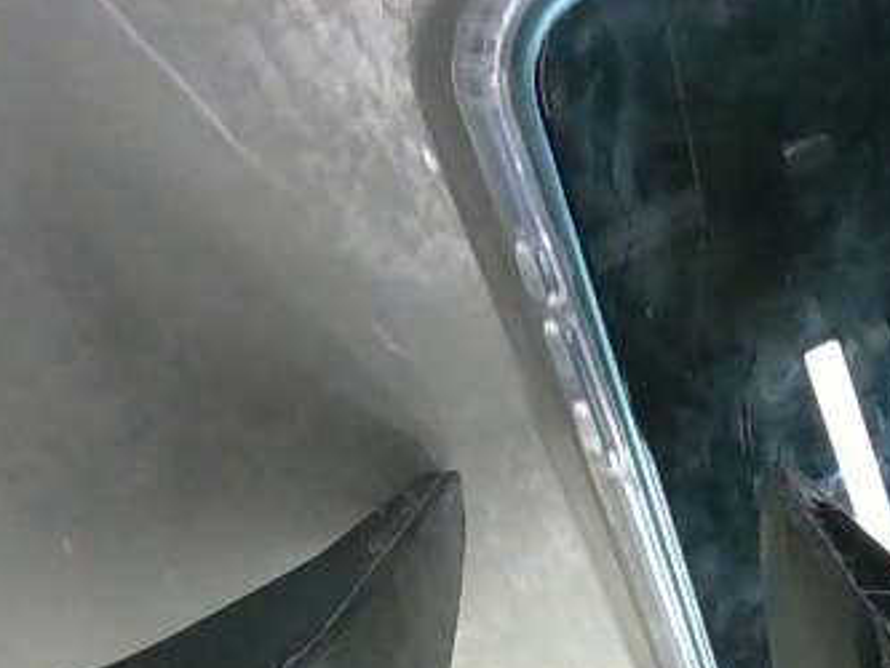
The gripper needs to line up with the phone case at column 517, row 6; what side-to-side move does that take, in mm? A rough figure will do.

11 mm to the left

In gripper-forward terms, how far away is the phone case at column 517, row 6 from the tips, in mm? A rough figure will do.

About 30 mm

